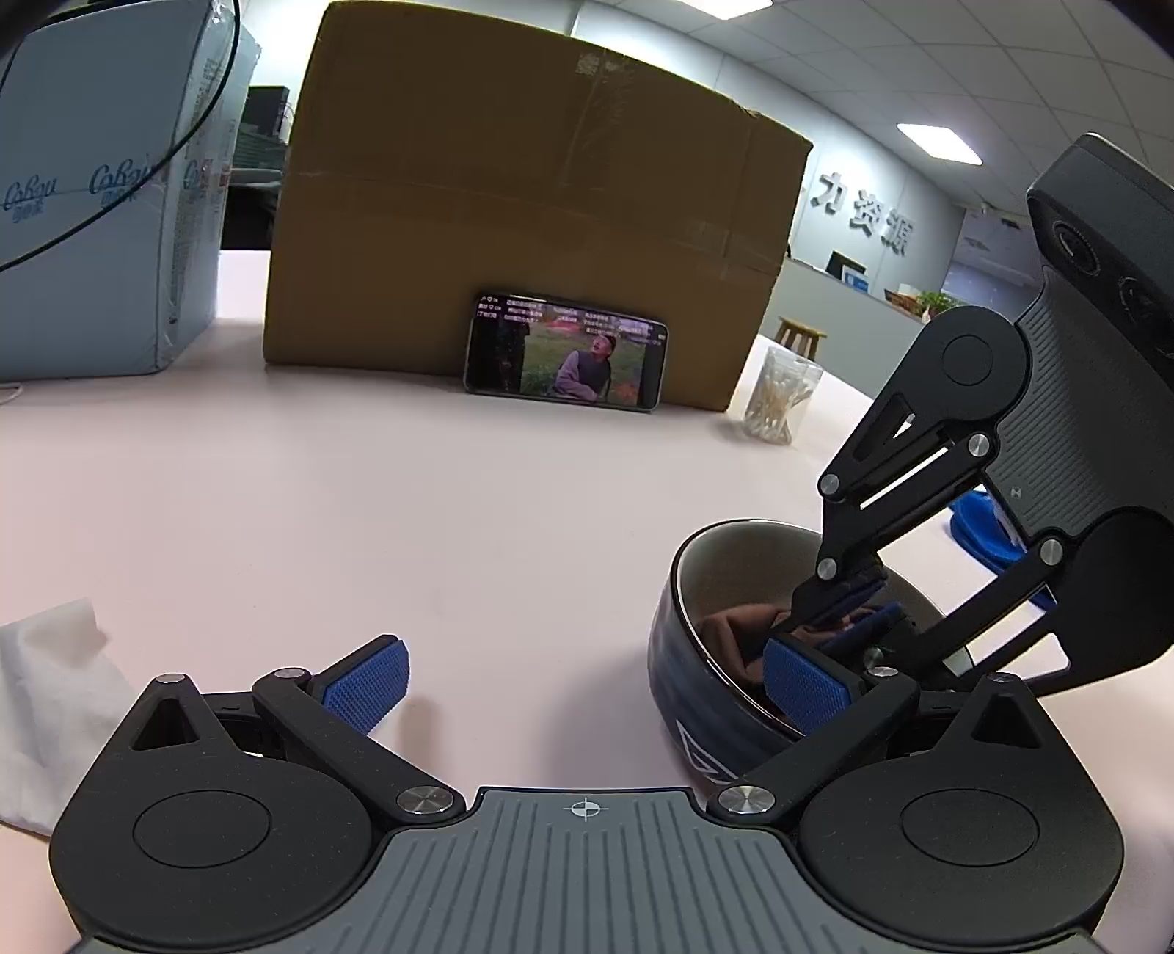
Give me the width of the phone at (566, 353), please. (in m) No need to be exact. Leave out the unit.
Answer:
0.07
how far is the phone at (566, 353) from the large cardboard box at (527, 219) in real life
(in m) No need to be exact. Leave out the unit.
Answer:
0.11
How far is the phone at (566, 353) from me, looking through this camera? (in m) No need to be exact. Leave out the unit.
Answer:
0.41
